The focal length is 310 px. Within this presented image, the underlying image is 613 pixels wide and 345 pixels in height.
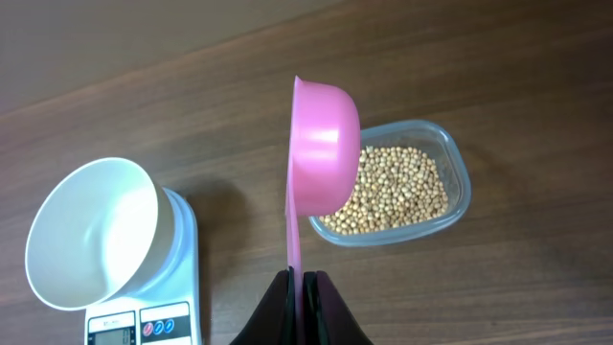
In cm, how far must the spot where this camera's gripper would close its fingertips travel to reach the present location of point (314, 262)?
28.4

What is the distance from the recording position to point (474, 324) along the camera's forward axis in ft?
1.013

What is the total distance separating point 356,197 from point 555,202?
21.7cm

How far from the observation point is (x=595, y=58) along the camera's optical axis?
0.383 meters

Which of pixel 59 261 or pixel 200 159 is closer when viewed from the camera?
pixel 59 261

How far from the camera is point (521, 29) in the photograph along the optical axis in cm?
42.3

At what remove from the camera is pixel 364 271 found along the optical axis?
0.352 m

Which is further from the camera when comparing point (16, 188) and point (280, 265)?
point (16, 188)

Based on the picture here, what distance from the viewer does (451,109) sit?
40.1 cm

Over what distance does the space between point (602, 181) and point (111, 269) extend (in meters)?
0.577

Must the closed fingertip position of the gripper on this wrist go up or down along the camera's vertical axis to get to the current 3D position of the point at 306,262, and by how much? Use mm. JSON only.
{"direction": "down", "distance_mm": 73}

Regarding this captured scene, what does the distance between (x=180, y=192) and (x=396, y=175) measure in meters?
0.302

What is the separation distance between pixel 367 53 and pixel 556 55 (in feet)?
0.798

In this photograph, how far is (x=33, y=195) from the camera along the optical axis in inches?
20.40

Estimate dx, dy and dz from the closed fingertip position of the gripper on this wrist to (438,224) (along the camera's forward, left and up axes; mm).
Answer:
(193, -125, -14)

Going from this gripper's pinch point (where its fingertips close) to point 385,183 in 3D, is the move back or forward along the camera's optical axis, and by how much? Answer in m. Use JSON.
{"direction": "forward", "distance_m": 0.241}

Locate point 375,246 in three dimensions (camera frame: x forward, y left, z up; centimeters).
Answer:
(35.9, -8.4, -8.7)

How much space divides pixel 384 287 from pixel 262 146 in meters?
0.245

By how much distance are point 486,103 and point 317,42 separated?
0.869 feet

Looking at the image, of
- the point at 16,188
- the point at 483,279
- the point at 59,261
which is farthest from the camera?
the point at 16,188

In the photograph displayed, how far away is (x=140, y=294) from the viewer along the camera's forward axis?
377mm

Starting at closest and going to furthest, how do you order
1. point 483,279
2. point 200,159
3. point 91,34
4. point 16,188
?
point 483,279 < point 200,159 < point 91,34 < point 16,188

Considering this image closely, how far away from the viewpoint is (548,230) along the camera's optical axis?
12.77 inches

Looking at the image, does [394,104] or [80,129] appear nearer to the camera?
[394,104]

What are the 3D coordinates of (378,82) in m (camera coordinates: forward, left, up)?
(0.443, -0.108, 0.127)

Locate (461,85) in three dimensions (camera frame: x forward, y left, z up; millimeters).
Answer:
(412, -211, 115)

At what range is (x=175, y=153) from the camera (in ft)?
1.576
